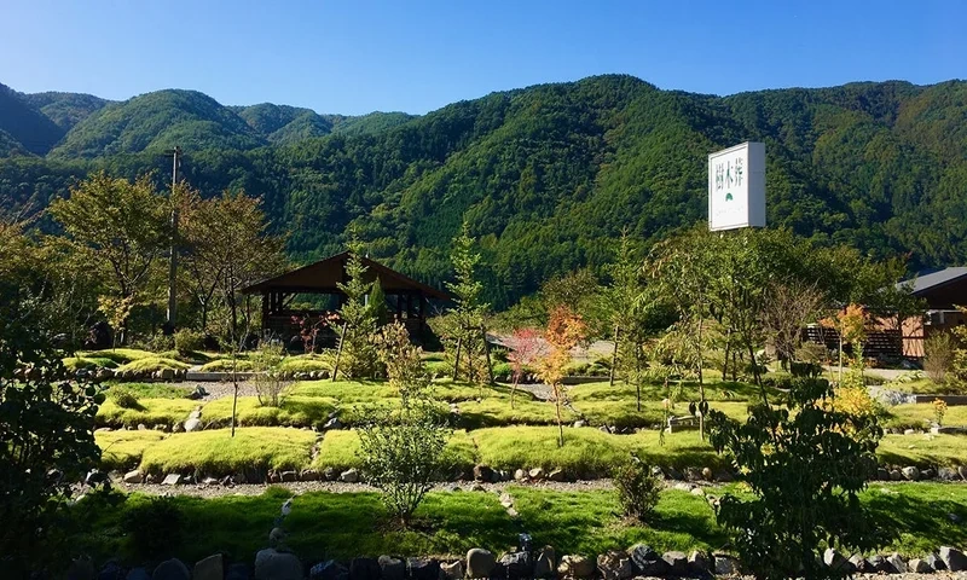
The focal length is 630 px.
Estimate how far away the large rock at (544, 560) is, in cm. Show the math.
Edges: (545, 545), (545, 579)
Real span ≈ 34.9 cm
Span in pixels = 579 - 545 = 34 px
Depth = focal length × real span / span in pixels = 630 × 34.9 / 34 = 646.7 cm
